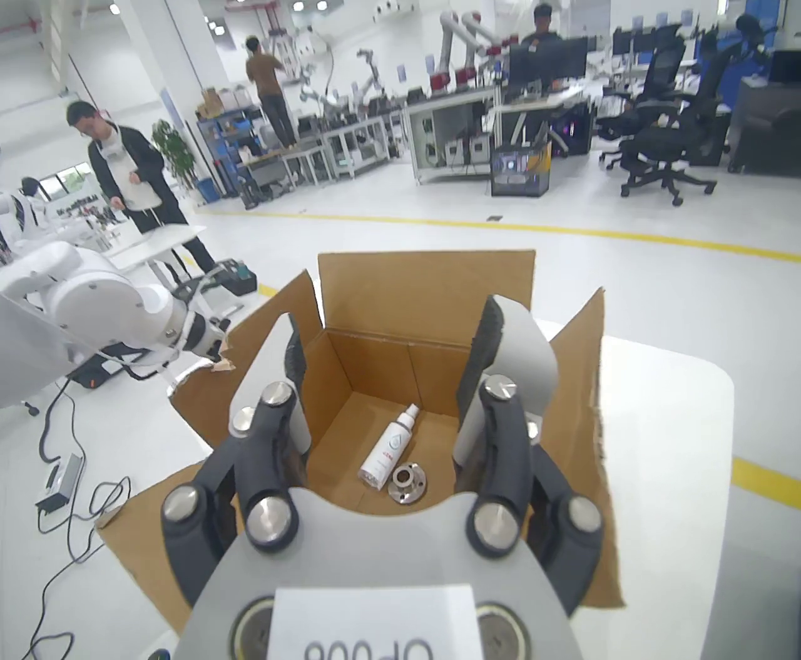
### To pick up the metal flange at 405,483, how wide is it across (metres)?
0.055 m wide.

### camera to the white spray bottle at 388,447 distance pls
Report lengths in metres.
Its depth is about 0.433 m.

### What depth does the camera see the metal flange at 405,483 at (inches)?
That's 15.9 in.

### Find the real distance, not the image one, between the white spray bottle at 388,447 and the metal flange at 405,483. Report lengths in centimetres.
5.3 cm or so.

